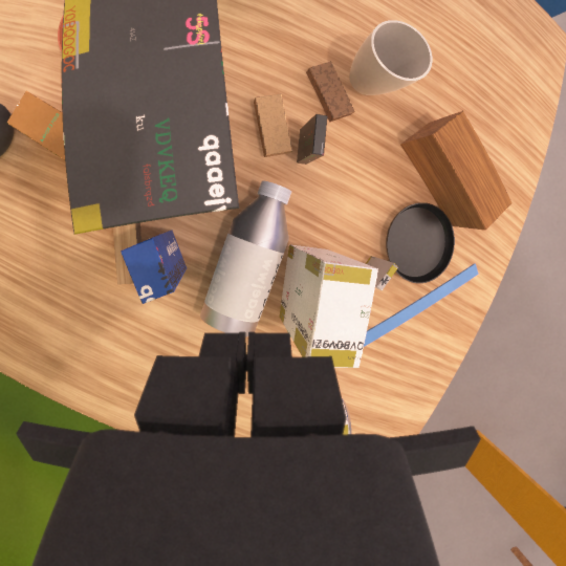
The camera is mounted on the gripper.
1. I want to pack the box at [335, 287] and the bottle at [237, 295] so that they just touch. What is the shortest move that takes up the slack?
8 mm
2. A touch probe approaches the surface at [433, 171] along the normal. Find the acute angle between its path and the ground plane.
0 deg
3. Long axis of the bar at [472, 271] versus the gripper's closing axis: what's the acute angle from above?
27 deg
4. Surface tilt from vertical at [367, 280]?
90 deg
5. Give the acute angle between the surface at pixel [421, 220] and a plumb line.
90 deg
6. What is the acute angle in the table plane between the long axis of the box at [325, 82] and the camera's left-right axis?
66 deg
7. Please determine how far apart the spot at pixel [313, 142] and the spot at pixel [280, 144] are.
52 mm
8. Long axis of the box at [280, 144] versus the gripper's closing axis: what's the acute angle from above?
80 deg
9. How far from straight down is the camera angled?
15 deg
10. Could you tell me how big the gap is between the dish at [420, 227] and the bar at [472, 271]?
22 mm
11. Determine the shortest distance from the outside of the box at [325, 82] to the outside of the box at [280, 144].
40 mm
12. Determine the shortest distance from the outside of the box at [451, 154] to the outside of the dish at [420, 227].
5 mm
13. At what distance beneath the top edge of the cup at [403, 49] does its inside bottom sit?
86 mm
